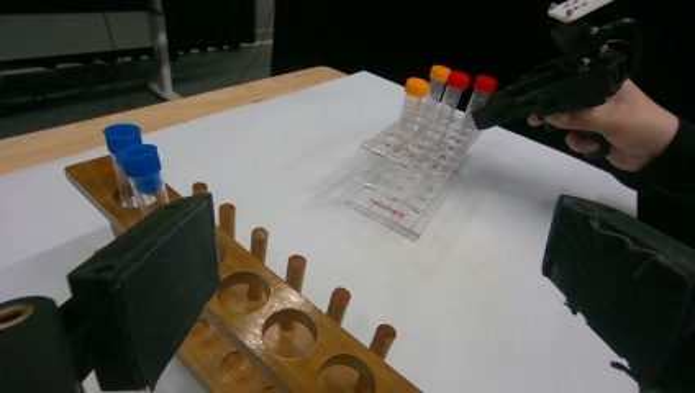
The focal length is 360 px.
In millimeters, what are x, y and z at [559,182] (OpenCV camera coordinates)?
(290, -20, 484)

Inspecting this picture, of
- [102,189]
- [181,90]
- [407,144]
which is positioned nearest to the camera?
[102,189]

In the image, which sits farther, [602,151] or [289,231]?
[602,151]

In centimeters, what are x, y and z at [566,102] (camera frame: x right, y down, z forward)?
(20.8, -9.0, 33.6)

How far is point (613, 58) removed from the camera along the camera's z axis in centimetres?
32.0

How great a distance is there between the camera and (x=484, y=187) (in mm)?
439

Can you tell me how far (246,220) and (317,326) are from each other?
0.188 metres

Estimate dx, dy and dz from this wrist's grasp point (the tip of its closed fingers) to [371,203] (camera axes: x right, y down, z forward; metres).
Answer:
(0.014, -0.001, 0.237)

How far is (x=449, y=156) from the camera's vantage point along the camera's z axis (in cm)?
33.9

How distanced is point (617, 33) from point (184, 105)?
513mm

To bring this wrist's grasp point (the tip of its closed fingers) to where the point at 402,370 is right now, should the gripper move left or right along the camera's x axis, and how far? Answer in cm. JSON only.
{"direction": "right", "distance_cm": 2.7}

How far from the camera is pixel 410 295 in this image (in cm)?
28.6

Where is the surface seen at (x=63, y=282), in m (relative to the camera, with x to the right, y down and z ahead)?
(-0.192, 0.058, 0.238)

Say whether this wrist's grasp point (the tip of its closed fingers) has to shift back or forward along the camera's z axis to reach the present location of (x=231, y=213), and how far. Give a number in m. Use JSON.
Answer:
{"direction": "forward", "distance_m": 0.107}

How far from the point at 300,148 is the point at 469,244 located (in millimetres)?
224

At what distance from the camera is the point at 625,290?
6.6cm

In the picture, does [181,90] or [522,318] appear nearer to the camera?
[522,318]

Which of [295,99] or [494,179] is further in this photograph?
[295,99]

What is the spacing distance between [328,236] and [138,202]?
174mm

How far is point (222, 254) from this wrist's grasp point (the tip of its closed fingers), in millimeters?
99

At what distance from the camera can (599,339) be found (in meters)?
0.282

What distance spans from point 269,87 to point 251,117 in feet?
0.532

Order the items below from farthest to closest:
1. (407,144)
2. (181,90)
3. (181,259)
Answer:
(181,90) → (407,144) → (181,259)

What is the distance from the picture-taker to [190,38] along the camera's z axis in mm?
2240

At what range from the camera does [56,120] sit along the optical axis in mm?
1466

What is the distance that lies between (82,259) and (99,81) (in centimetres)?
198.7

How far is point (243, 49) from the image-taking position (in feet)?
8.472
